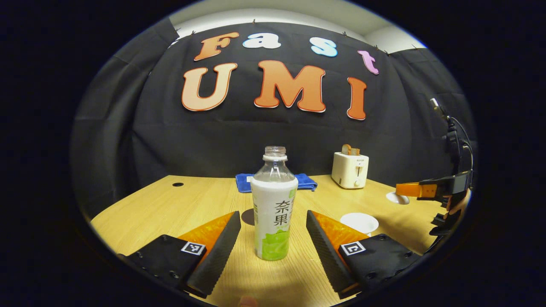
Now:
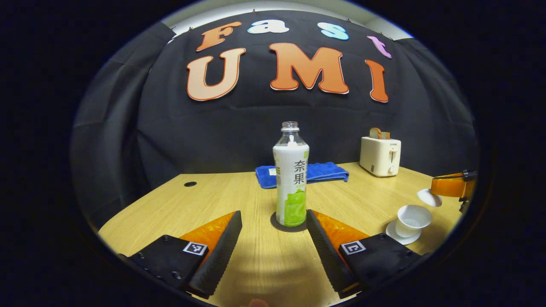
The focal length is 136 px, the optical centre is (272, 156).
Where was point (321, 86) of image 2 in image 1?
[299, 105]
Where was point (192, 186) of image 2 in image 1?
[179, 186]
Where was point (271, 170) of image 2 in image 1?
[248, 178]
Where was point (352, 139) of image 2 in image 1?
[325, 153]
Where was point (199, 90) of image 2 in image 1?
[192, 100]
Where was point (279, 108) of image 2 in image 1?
[259, 124]
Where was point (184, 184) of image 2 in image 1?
[172, 184]
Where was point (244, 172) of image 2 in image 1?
[225, 178]
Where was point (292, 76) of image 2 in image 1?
[275, 94]
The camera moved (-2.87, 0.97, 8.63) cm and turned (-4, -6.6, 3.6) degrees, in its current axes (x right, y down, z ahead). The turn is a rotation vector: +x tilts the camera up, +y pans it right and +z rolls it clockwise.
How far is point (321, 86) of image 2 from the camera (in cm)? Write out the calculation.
In image 1: (299, 105)
Lens distortion: too large to triangulate
Depth by eye ≈ 52.9 cm
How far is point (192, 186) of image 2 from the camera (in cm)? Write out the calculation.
In image 1: (179, 186)
Lens distortion: too large to triangulate
Depth by eye ≈ 46.3 cm
